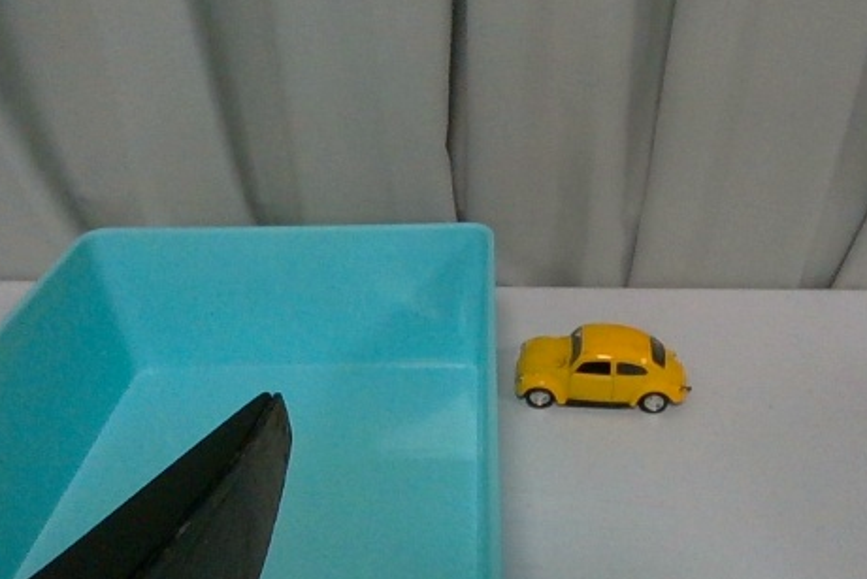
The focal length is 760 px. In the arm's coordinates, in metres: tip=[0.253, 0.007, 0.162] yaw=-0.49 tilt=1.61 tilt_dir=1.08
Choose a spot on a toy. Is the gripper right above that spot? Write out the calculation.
Toy: pixel (611, 363)
Going straight down, the gripper lands: below the image
Offset right in the image ≈ 0.053 m
Offset up in the image ≈ 0.280 m
Image right, in the arm's axes = (cos(yaw), sin(yaw)) = (cos(-0.49), sin(-0.49)) = (0.882, -0.471)
Image up, in the arm's axes = (-sin(yaw), cos(yaw)) = (0.471, 0.882)
Move = offset right × image right + offset up × image up = 0.053 × (0.882, -0.471) + 0.280 × (0.471, 0.882) = (0.179, 0.222) m
New position = tip + move = (0.253, 0.007) + (0.179, 0.222) = (0.432, 0.229) m
Length of the move = √(0.179² + 0.222²) = 0.285 m
Lined up (within 0.02 m)? 0.285 ≥ 0.02, so no
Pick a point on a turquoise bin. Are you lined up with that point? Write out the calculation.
Turquoise bin: pixel (155, 332)
Going straight down, the gripper lands: below the image
Offset right in the image ≈ -0.229 m
Offset up in the image ≈ 0.311 m
Image right, in the arm's axes = (cos(yaw), sin(yaw)) = (cos(-0.49), sin(-0.49)) = (0.882, -0.471)
Image up, in the arm's axes = (-sin(yaw), cos(yaw)) = (0.471, 0.882)
Move = offset right × image right + offset up × image up = -0.229 × (0.882, -0.471) + 0.311 × (0.471, 0.882) = (-0.055, 0.382) m
New position = tip + move = (0.253, 0.007) + (-0.055, 0.382) = (0.198, 0.389) m
Length of the move = √((-0.055)² + 0.382²) = 0.386 m
Lined up (within 0.02 m)? 0.386 ≥ 0.02, so no
